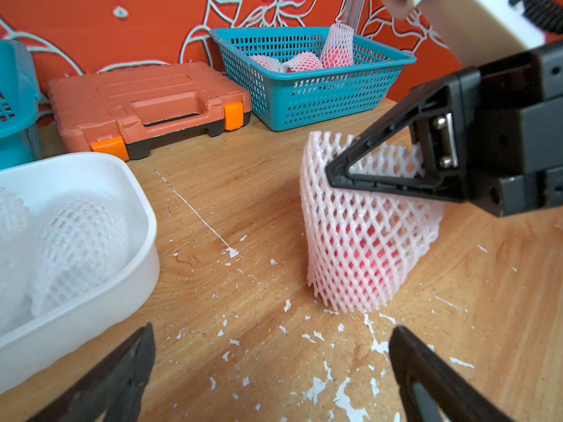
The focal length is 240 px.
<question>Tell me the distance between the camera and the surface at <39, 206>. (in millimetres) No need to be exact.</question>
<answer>about 230mm</answer>
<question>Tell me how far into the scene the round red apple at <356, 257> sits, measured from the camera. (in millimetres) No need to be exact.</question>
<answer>about 182mm</answer>
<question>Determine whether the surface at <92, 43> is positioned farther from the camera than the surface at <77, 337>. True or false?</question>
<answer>true</answer>
